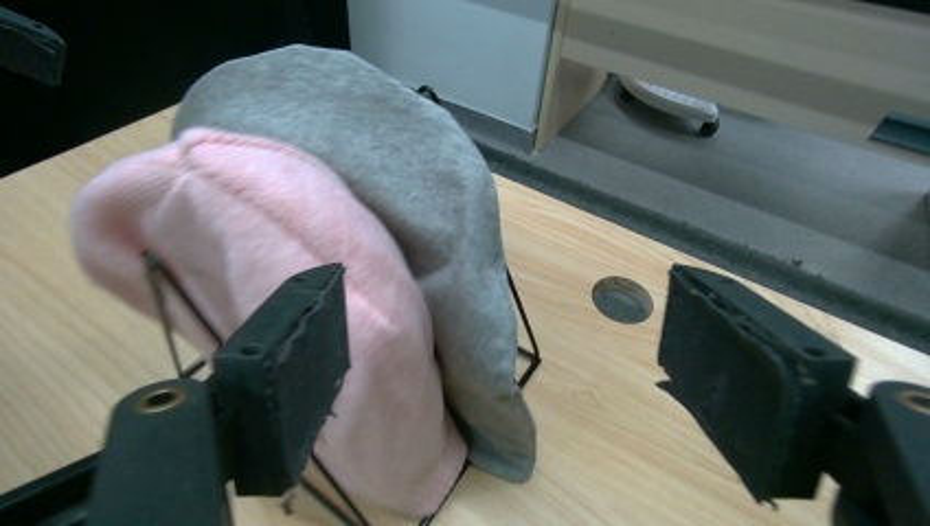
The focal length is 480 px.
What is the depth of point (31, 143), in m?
1.205
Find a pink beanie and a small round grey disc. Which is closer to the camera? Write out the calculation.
Pink beanie: pixel (251, 239), depth ≈ 15.2 cm
Small round grey disc: pixel (621, 299), depth ≈ 39.6 cm
Comparison: 15.2 < 39.6
Answer: pink beanie
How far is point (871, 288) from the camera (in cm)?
120.4
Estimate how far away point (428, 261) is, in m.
0.190
